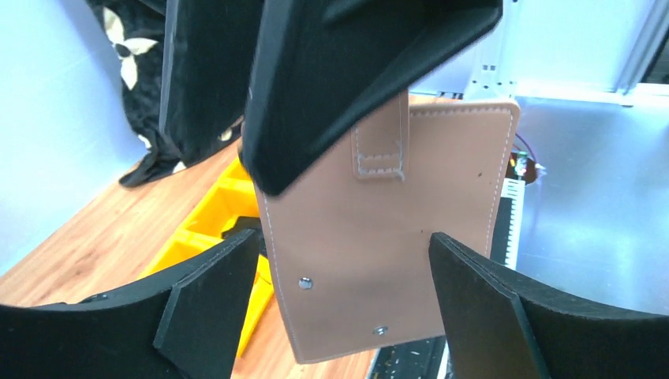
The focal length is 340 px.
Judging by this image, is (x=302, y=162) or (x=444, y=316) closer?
(x=302, y=162)

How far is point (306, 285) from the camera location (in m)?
0.143

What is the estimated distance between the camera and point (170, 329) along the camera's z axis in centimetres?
7.8

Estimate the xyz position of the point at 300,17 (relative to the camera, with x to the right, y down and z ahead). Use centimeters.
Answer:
(-0.7, -3.1, 6.1)

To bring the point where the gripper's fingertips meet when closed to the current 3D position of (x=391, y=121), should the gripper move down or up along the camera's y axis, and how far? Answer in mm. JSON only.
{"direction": "up", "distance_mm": 42}

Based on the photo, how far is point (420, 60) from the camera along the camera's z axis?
85 mm

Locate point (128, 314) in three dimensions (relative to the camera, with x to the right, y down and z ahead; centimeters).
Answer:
(-4.0, 2.3, 6.3)

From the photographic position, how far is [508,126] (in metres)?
0.120

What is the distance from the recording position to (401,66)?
8.4cm

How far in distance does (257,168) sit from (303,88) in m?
0.018

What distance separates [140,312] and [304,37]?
62mm

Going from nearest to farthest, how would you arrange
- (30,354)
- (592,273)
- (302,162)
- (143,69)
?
(30,354), (302,162), (592,273), (143,69)

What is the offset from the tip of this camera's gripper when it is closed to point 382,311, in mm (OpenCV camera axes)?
(20, 36, 8)

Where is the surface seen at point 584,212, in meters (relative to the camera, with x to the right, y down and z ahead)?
(0.386, 0.030, 0.534)

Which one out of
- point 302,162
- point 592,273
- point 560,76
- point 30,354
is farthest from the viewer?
point 560,76

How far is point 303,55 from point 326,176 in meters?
0.059

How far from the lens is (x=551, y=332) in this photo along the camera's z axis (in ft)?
0.201

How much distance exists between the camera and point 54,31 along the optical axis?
0.653 metres

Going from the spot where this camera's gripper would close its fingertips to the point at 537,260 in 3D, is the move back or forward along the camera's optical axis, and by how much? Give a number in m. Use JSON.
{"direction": "forward", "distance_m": 0.341}

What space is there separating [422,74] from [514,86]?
830mm

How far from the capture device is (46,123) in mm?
666

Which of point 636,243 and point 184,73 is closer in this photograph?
point 184,73

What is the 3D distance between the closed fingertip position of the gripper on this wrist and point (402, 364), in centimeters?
34.4

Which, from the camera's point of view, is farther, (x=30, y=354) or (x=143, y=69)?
(x=143, y=69)

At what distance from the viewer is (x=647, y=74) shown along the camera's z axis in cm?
73.9

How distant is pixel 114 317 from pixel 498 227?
0.559m

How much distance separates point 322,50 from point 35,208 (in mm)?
858
